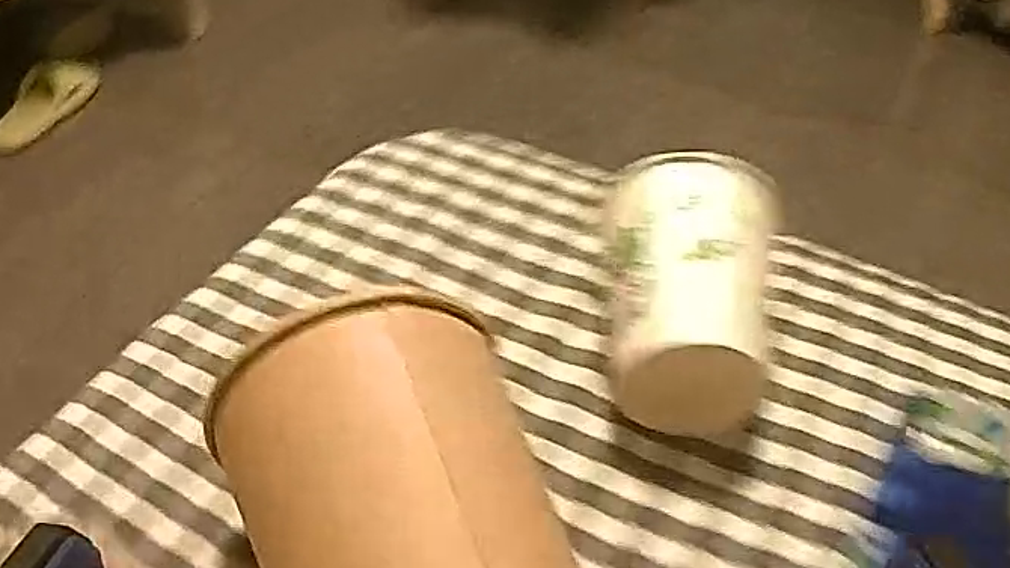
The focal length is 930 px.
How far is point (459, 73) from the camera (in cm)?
161.1
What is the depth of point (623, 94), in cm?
160.1
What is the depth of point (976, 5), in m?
1.933
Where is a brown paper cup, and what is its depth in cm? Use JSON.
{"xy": [365, 437], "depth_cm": 21.3}
